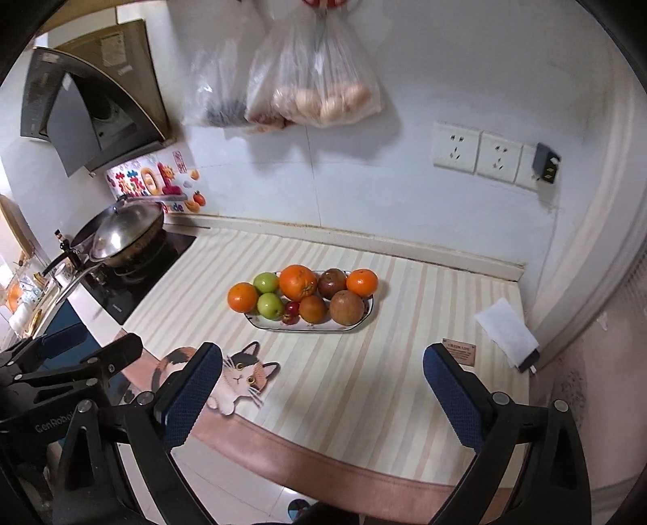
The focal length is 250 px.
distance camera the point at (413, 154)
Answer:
43.3 cm
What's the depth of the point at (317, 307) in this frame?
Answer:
47.4 cm
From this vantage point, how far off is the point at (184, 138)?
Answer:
58.9 cm
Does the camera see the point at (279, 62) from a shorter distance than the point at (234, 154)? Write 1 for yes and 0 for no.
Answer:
1
